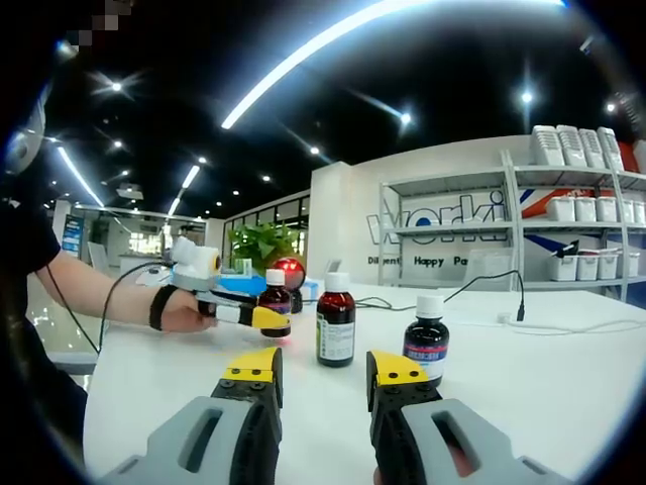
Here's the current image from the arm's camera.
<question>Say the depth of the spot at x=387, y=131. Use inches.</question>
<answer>~111.1in</answer>
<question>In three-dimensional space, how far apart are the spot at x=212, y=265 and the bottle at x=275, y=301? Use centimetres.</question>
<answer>~10.9cm</answer>
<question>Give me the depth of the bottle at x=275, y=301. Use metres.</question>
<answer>~0.300m</answer>
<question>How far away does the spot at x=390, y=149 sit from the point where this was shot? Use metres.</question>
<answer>~2.927m</answer>
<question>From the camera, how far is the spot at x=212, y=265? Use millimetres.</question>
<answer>~282mm</answer>
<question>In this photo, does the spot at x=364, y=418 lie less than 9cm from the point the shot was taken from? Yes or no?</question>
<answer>no</answer>
